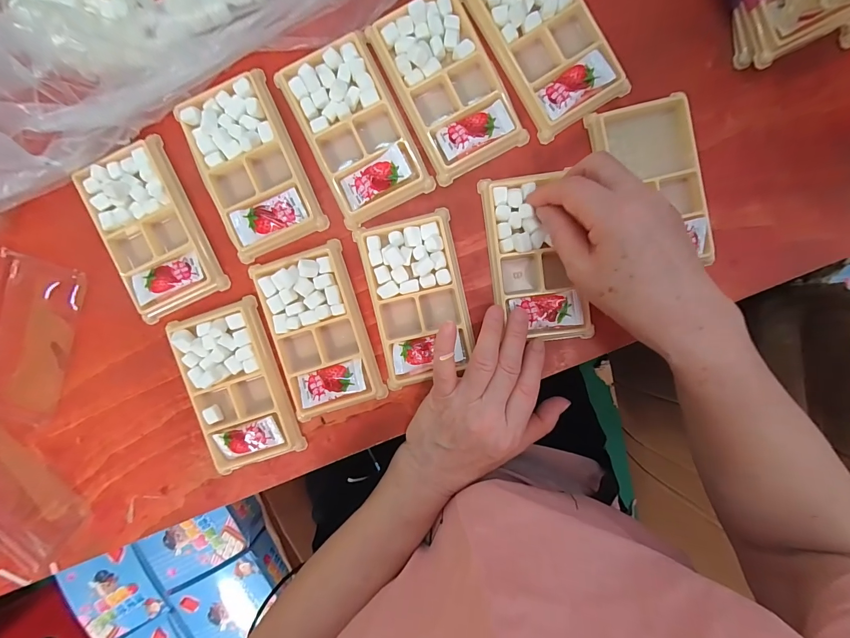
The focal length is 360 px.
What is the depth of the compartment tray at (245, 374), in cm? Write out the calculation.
Opposite edges: (209, 311), (262, 461)
Actual size ≈ 13.5 cm
Size in the image = √((262 - 209)² + (461 - 311)²) = 159 px
Distance from the camera = focal length × actual size / size in the image = 360 × 13.5 / 159 = 30.6 cm
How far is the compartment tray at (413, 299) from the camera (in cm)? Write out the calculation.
Opposite edges: (392, 222), (429, 378)
Actual size ≈ 13.2 cm
Size in the image = √((429 - 392)² + (378 - 222)²) = 160 px
Distance from the camera = focal length × actual size / size in the image = 360 × 13.2 / 160 = 29.7 cm
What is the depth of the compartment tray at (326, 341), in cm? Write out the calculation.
Opposite edges: (293, 254), (345, 408)
Actual size ≈ 13.5 cm
Size in the image = √((345 - 293)² + (408 - 254)²) = 163 px
Distance from the camera = focal length × actual size / size in the image = 360 × 13.5 / 163 = 29.8 cm
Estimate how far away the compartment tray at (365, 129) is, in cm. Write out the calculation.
Opposite edges: (314, 51), (392, 207)
Actual size ≈ 14.2 cm
Size in the image = √((392 - 314)² + (207 - 51)²) = 174 px
Distance from the camera = focal length × actual size / size in the image = 360 × 14.2 / 174 = 29.4 cm
